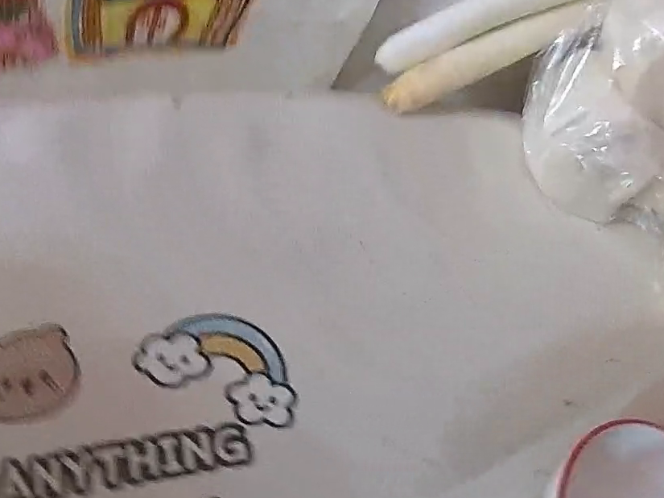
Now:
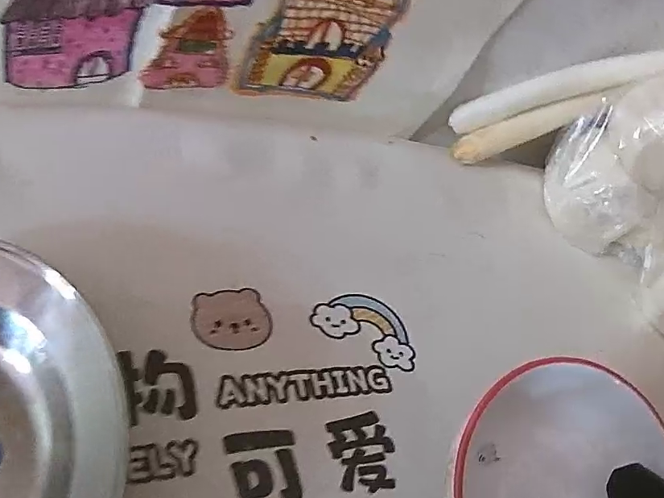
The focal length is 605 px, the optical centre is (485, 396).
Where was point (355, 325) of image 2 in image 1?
[202, 363]
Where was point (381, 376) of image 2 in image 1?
[236, 440]
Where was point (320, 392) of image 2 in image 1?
[139, 474]
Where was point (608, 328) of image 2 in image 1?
[619, 325]
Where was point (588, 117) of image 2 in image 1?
[571, 33]
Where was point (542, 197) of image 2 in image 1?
[521, 150]
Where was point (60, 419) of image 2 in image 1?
out of view
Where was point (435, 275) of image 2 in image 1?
[342, 271]
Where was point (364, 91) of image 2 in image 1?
[245, 31]
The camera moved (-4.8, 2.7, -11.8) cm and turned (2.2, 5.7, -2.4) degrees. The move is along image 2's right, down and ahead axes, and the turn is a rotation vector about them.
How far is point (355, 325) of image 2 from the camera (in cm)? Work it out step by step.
Same point in image 1: (202, 363)
Lens distortion: too large to triangulate
Depth ≈ 29.6 cm
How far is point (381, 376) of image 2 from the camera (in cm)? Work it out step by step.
Same point in image 1: (236, 440)
Lens distortion: too large to triangulate
Depth ≈ 29.3 cm
